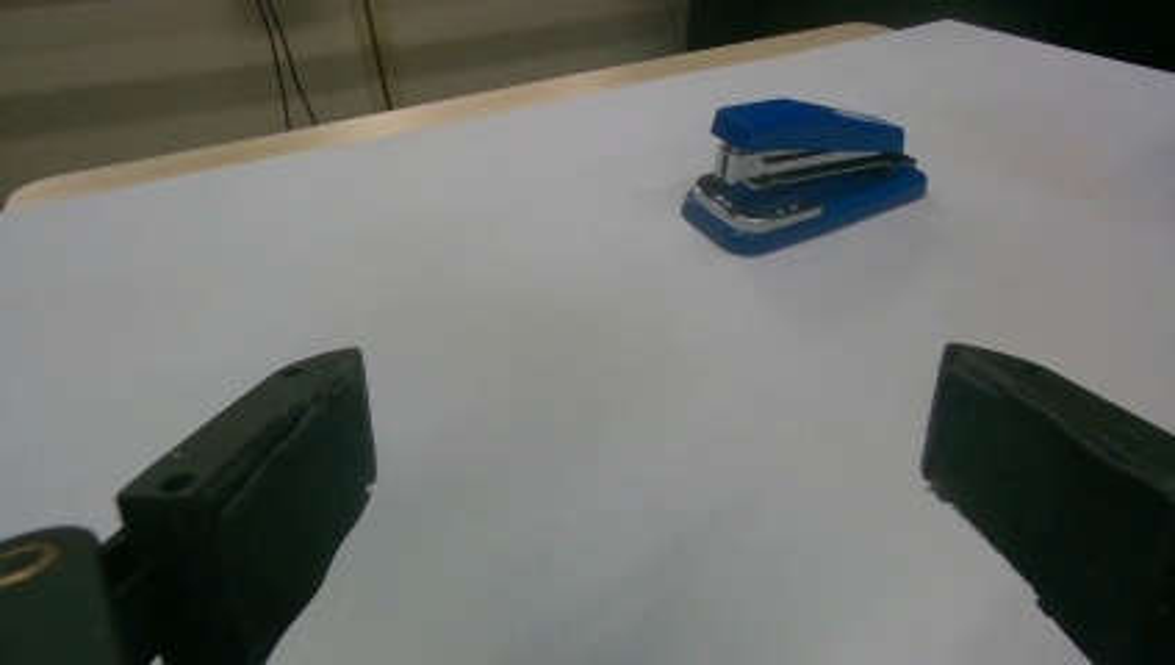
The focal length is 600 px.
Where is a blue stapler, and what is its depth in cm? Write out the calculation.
Location: (813, 170)
Endpoints: (685, 200), (898, 129)
Apparent span = sqrt((898 - 685)^2 + (200 - 129)^2) = 225 px
Physical span ≈ 11.5 cm
Distance from the camera = focal length * physical span / apparent span = 600 * 11.5 / 225 = 30.7 cm
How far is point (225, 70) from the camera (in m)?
1.20
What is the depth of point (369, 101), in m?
1.42
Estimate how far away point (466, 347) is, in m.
0.24
